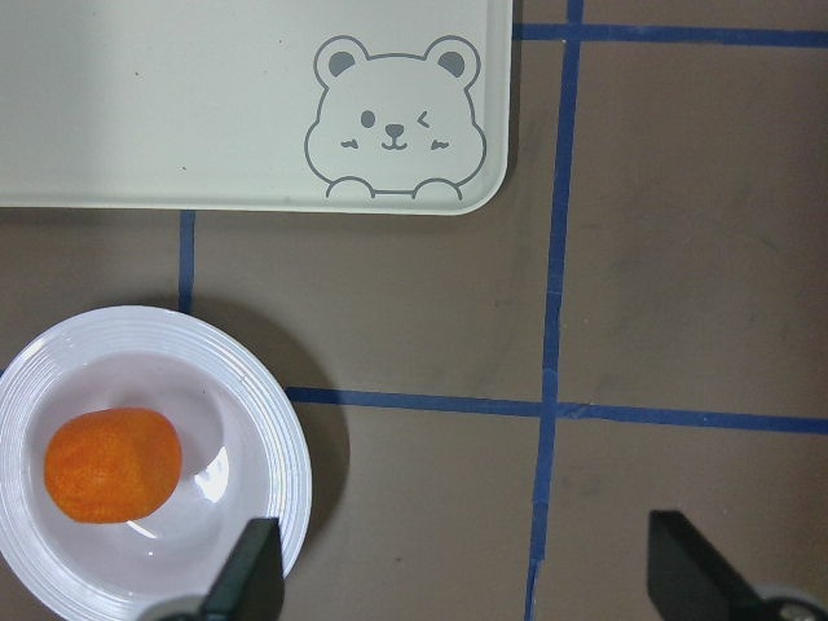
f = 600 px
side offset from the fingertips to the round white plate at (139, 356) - 192 mm left
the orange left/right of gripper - left
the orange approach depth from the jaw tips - 185 mm
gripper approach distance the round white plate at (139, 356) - 229 mm
